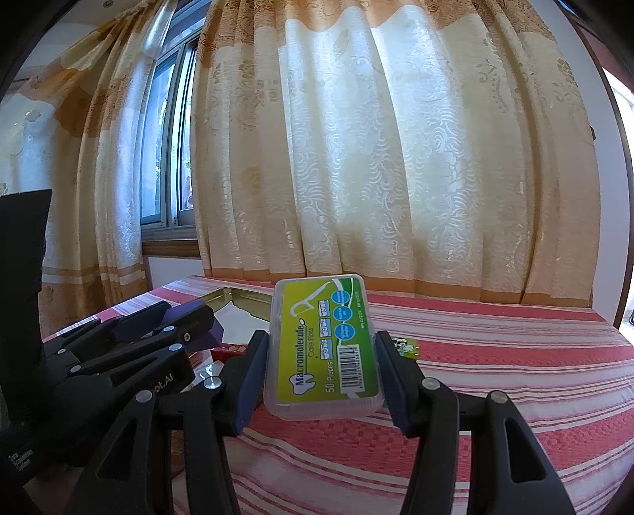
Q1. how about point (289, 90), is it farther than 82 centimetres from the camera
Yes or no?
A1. No

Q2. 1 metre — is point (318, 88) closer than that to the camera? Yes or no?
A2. Yes

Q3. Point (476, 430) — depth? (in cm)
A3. 5.8 centimetres

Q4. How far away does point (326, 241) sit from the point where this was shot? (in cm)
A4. 52.7 centimetres

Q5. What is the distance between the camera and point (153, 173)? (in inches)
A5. 33.4 inches

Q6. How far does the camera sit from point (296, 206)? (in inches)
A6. 21.1 inches

